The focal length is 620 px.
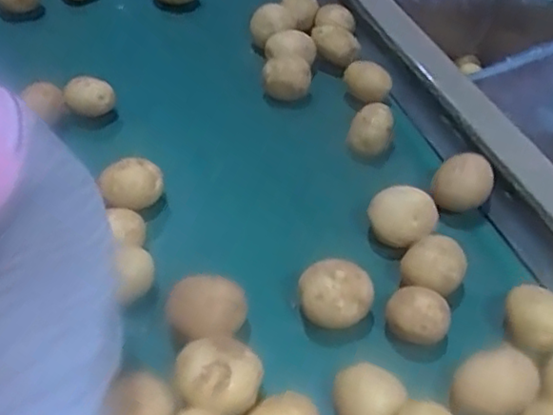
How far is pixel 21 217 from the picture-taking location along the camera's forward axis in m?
0.32

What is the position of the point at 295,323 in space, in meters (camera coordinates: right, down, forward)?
(0.015, 0.092, 0.493)

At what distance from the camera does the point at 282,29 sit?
71.5cm

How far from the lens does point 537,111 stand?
1013 millimetres

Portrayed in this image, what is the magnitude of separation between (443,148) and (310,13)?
252 mm

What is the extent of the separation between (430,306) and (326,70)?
0.36 metres

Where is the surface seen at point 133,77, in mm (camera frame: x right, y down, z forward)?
(-167, -153, 737)

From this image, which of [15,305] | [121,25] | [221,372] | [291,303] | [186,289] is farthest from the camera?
[121,25]

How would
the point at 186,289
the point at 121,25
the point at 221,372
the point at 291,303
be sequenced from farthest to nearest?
the point at 121,25 → the point at 291,303 → the point at 186,289 → the point at 221,372

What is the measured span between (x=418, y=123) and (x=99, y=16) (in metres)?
0.43

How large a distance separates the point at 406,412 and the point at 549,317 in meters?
0.14

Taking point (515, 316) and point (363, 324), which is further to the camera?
point (363, 324)

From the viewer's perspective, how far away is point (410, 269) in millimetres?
482

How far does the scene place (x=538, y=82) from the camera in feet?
3.15

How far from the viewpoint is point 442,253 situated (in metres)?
0.48

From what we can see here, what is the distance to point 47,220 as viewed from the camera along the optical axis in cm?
32.7

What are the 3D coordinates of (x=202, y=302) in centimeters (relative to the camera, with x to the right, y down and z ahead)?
(-5.3, 6.8, 44.8)

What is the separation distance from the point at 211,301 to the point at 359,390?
121 mm

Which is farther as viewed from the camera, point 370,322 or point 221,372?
point 370,322

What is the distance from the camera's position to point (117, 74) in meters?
0.73

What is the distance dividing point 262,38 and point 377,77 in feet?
0.51

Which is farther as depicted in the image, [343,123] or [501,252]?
[343,123]

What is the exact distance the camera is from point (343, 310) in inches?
17.71
